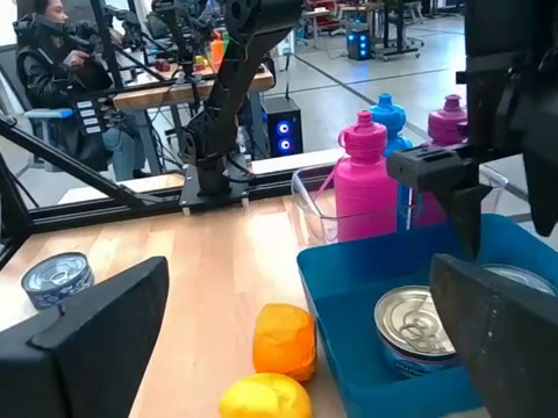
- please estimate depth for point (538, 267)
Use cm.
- 40.3 cm
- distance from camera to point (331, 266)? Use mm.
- 442 mm
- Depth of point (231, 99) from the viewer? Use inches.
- 22.6 in
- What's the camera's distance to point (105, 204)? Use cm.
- 69.7 cm
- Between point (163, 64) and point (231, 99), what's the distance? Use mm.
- 1699 mm
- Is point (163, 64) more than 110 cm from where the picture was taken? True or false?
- true
